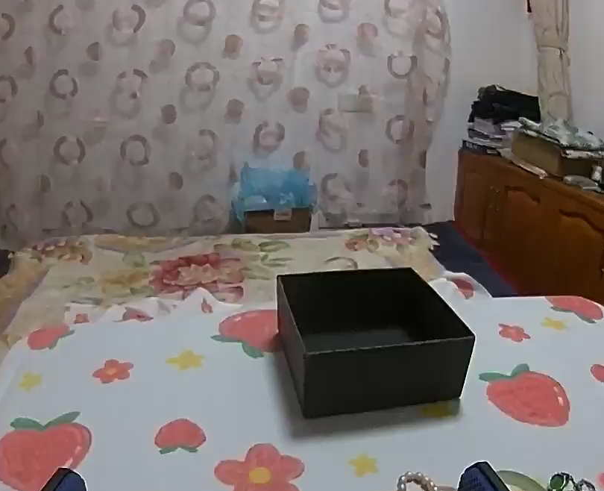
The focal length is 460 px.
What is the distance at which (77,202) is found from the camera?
204.4cm

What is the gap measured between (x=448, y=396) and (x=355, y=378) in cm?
8.4

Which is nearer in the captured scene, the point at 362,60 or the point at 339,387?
the point at 339,387

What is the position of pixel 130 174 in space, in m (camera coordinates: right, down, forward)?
(-0.801, -0.359, 2.065)

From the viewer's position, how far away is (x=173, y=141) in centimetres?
206.8

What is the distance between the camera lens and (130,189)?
6.851 feet

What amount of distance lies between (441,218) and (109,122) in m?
1.765

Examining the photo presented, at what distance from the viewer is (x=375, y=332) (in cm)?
42.4

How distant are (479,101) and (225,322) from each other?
86.42 inches

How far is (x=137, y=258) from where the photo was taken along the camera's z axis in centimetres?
134.9

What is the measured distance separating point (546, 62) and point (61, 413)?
7.788 ft

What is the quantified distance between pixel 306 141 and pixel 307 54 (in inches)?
16.97

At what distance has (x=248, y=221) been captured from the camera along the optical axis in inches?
80.16

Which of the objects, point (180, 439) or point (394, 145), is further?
point (394, 145)

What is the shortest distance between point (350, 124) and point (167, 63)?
910 mm

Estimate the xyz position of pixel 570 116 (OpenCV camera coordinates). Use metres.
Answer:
(1.307, -0.701, 1.937)

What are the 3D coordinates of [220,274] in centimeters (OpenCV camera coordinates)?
(-22.5, 7.9, 125.5)

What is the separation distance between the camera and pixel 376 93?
2159 mm

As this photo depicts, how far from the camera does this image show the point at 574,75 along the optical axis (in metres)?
1.900

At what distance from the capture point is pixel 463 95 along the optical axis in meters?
2.254

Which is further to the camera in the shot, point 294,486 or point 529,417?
point 529,417

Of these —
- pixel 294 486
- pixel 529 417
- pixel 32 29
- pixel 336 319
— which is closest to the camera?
pixel 294 486

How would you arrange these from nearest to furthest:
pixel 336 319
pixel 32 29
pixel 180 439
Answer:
pixel 180 439 → pixel 336 319 → pixel 32 29
